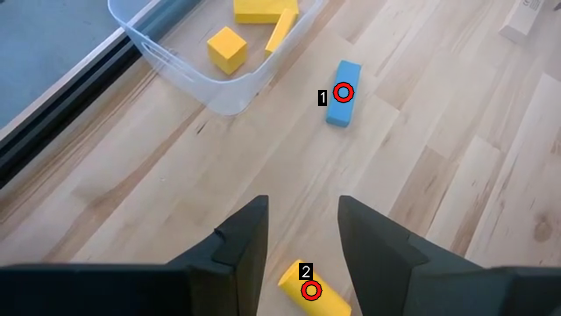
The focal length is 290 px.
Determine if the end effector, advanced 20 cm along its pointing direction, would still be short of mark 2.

No.

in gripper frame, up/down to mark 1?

Up by 1.9 cm.

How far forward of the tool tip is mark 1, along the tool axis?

22.1 cm.

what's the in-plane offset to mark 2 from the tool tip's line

Right by 1.4 cm, down by 12.8 cm.

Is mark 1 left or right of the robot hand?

Right.

